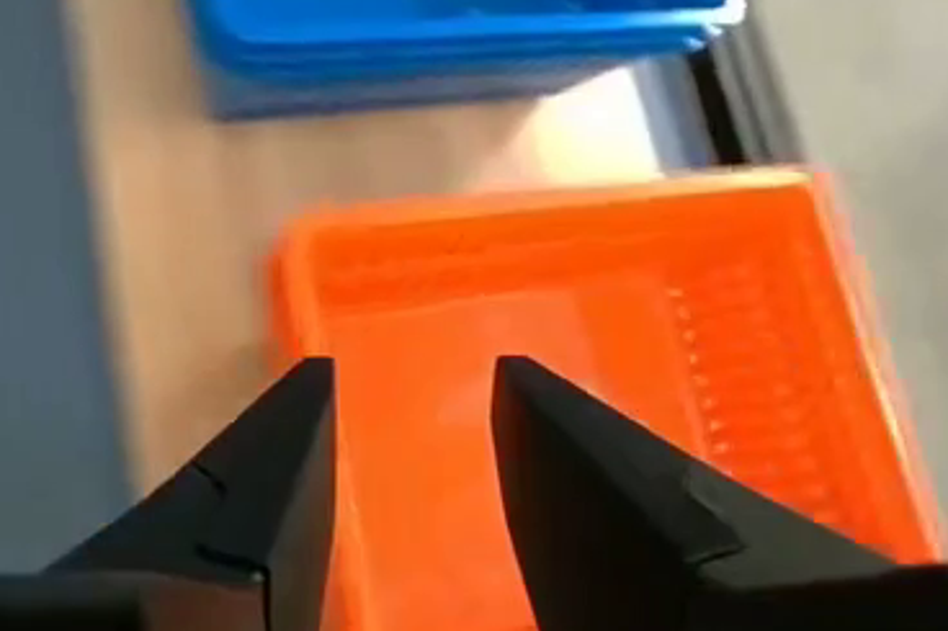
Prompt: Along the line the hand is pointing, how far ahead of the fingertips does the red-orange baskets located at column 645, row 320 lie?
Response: approximately 144 mm

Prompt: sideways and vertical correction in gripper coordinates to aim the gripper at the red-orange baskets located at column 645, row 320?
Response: right by 80 mm, down by 55 mm

